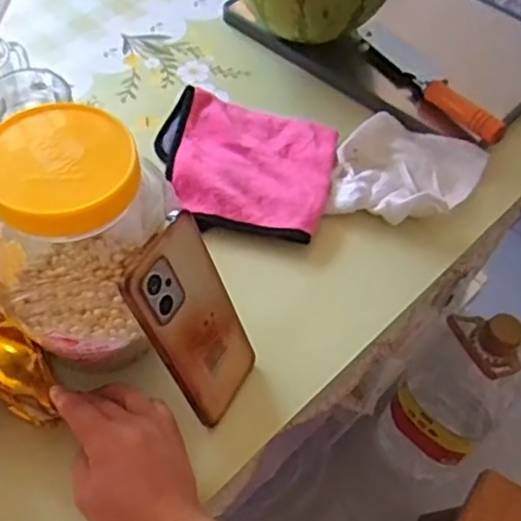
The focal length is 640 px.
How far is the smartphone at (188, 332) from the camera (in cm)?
46.5
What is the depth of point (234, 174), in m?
0.624
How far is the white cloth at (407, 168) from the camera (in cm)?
63.0
